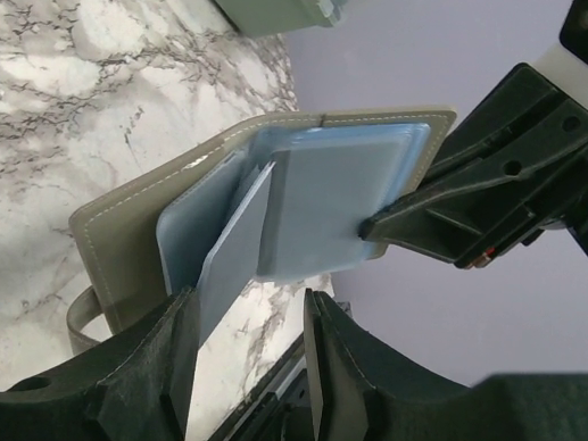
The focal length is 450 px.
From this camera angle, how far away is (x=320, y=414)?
116mm

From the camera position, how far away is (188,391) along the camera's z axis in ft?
0.43

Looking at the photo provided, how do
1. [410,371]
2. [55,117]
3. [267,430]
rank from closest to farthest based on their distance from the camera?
[410,371] → [55,117] → [267,430]

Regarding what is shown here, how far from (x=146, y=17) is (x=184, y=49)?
0.169 feet

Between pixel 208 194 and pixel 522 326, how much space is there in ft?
2.09

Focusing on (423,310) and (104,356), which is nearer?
(104,356)

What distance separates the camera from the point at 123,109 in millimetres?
324

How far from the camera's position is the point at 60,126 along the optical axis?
0.27 m

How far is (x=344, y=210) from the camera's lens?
0.680 feet

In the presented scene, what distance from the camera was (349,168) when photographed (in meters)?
0.19

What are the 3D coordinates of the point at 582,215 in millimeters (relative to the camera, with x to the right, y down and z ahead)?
(194, -3, 308)

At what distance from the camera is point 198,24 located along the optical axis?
0.44 metres

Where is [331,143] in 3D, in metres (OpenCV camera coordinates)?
(0.014, -0.029, 0.173)

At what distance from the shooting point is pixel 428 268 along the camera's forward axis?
68.8 cm

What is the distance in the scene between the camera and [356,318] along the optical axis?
74.5 cm

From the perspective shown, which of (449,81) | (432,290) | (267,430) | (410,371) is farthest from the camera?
(432,290)

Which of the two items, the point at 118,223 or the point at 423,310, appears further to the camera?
the point at 423,310

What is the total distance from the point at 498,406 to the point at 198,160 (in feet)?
0.42

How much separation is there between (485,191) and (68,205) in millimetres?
241

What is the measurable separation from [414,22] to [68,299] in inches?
22.84

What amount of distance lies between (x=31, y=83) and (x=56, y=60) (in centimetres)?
2.8

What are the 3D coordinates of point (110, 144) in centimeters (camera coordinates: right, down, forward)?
(-12.8, -5.3, 30.6)

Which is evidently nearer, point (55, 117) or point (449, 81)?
point (55, 117)
